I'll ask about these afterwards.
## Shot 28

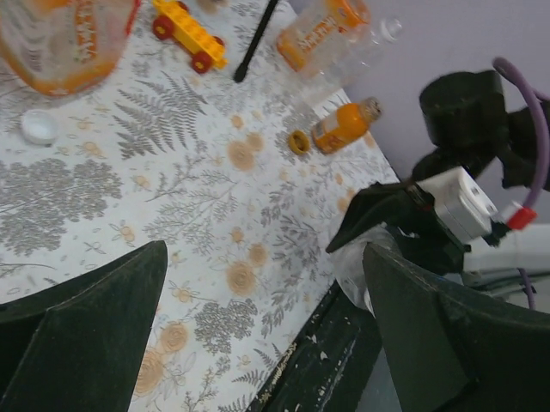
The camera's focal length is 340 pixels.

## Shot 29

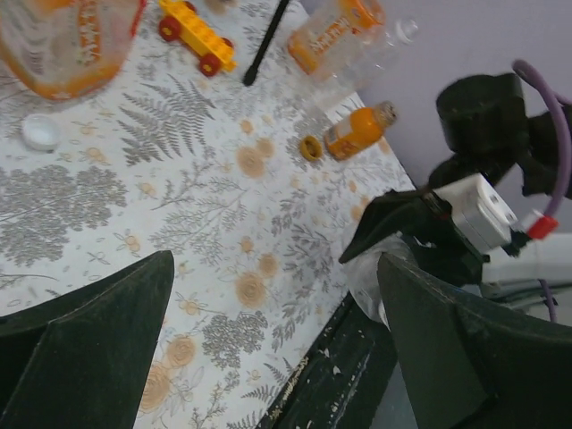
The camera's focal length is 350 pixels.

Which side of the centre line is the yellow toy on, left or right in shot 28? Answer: left
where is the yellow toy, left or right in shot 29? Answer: left
